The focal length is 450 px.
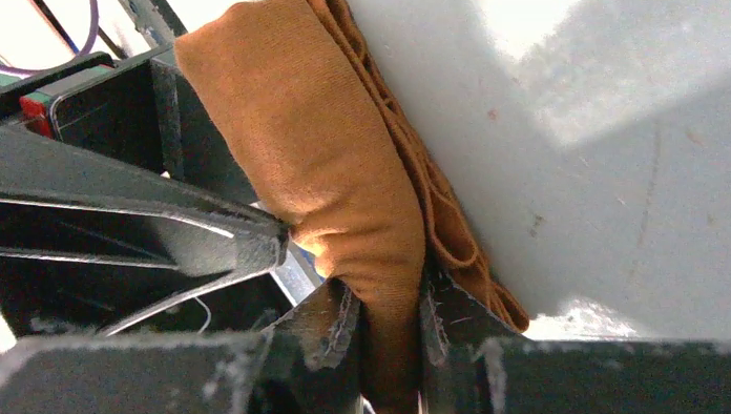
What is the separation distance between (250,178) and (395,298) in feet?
0.15

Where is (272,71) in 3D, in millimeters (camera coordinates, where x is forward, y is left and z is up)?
(101, 20, 30)

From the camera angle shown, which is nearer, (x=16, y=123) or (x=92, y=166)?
(x=92, y=166)

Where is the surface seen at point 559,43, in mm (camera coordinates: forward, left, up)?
(64, -29, 24)

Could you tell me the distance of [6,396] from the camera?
1.33 inches

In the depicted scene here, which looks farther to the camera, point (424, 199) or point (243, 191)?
point (243, 191)

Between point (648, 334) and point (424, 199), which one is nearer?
point (648, 334)

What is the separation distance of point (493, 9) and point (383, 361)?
7.7 cm

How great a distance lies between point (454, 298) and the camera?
9.6cm

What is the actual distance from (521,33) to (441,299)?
5.6 centimetres

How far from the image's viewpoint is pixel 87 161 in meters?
0.12

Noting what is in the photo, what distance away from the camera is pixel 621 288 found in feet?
0.27

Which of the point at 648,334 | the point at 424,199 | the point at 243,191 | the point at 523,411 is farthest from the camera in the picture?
the point at 243,191

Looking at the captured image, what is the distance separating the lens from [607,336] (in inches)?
3.75

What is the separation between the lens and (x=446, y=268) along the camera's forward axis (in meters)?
0.11

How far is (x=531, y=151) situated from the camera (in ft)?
0.27

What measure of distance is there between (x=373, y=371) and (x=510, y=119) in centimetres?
6.4

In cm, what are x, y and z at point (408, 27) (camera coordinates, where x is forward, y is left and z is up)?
(9.3, -0.9, 3.7)

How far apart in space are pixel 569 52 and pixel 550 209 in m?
0.03

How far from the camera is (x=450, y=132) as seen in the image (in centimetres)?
10.2

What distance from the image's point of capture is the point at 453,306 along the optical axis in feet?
0.30

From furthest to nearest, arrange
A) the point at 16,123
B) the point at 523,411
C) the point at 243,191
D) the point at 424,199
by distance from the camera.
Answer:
1. the point at 243,191
2. the point at 16,123
3. the point at 424,199
4. the point at 523,411

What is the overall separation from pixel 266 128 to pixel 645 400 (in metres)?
0.09
